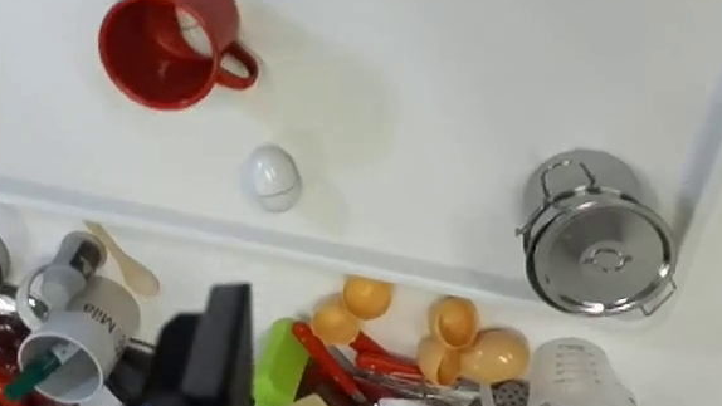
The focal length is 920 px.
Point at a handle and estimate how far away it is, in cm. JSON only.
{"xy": [230, 79], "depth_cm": 68.7}
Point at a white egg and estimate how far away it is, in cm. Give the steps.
Pixel: (269, 165)
Edge pixels: (256, 148), (286, 209)
Apparent span = √((286 - 256)² + (209 - 148)²) = 68 px
Actual span ≈ 5.6 cm
Depth = focal length × actual span / apparent span = 920 × 5.6 / 68 = 75.8 cm
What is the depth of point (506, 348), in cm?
80.0
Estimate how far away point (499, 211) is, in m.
0.758
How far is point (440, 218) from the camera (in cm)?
77.3
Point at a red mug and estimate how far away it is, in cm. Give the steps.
Pixel: (164, 73)
Edge pixels: (105, 68), (238, 18)
Apparent span = √((238 - 105)² + (68 - 18)²) = 142 px
Actual span ≈ 10.4 cm
Depth = focal length × actual span / apparent span = 920 × 10.4 / 142 = 67.4 cm
